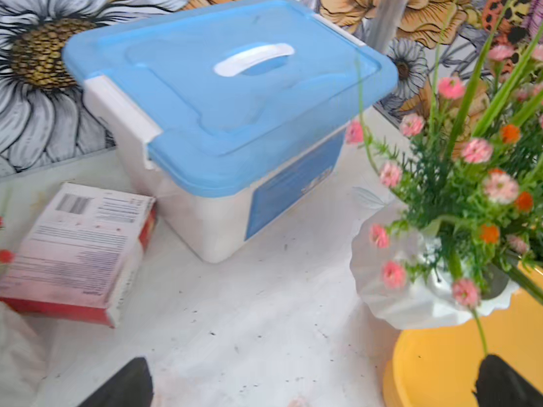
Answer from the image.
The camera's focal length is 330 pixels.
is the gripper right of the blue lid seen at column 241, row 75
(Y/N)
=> Y
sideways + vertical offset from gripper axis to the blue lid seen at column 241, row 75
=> The sideways and vertical offset from the gripper's axis to the blue lid seen at column 241, row 75 is 83 mm left and 30 mm up.
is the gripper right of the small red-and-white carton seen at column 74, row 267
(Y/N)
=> Y
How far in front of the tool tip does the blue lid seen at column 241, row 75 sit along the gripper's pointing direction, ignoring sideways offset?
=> Estimated 310 mm.
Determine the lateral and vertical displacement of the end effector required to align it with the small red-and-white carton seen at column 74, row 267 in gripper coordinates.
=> The gripper should go 241 mm left and 125 mm down.
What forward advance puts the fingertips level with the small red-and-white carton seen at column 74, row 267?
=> Approx. 198 mm.
